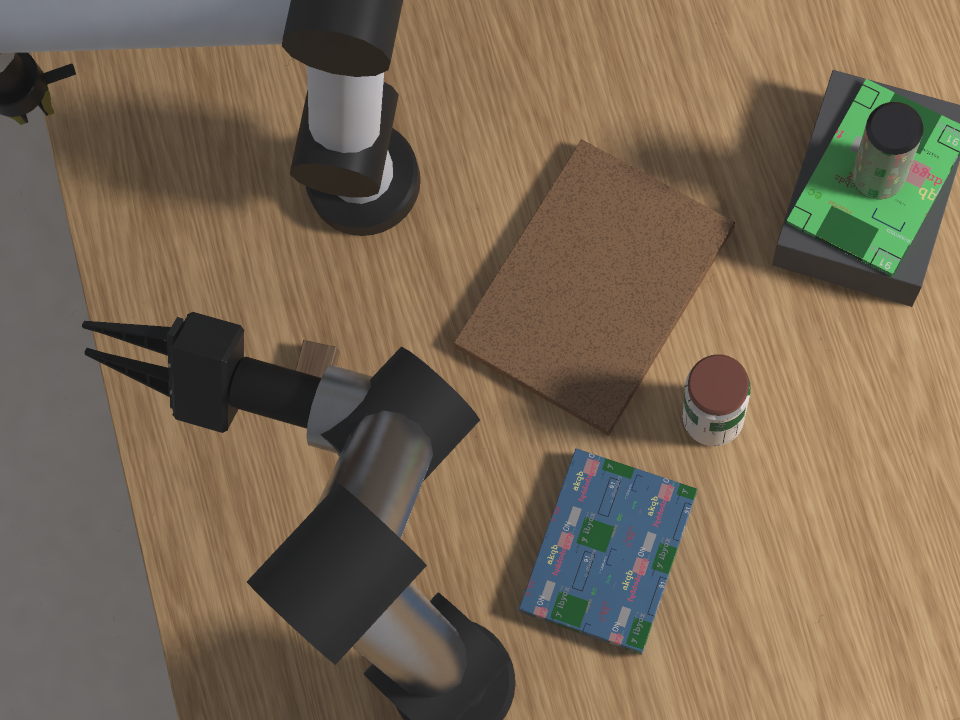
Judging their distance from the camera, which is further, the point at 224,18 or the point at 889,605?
the point at 889,605

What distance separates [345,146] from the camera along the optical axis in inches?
72.42

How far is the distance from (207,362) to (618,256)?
0.555 metres

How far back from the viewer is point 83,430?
2.913m

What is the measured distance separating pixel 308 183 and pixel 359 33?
1.316 feet

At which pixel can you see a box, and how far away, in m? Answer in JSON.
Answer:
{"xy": [594, 286], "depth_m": 1.974}

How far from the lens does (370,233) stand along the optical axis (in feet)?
6.637

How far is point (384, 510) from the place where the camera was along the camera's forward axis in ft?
4.791

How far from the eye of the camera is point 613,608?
6.176 ft

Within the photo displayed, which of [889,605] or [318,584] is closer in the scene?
[318,584]

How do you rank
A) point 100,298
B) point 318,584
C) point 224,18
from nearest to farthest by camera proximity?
point 318,584 → point 224,18 → point 100,298

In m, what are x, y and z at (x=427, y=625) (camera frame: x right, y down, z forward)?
(-0.043, 0.218, 1.563)

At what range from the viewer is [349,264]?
6.647 ft

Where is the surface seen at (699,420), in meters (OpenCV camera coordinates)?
(0.213, 0.059, 1.848)

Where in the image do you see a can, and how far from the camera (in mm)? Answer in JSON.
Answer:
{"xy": [887, 150], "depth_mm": 1784}

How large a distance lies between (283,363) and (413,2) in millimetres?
429

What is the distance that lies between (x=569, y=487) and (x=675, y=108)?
1.419 feet

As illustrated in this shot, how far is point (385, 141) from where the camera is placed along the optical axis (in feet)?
6.213

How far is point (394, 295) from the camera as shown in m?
2.013
